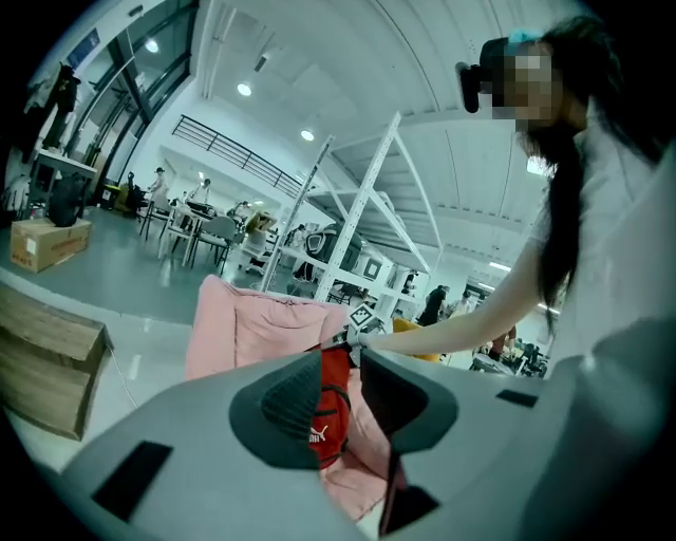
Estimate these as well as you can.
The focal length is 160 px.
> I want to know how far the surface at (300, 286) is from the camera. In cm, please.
Roughly 194.5 cm.
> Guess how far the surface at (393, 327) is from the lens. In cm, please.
Roughly 103.6 cm.
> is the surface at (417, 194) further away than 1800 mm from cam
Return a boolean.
false
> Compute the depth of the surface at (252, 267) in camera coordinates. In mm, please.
Around 2882 mm.
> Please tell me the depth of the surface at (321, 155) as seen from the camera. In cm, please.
I'd estimate 103.2 cm.
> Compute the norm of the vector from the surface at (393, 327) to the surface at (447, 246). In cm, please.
~396.9 cm
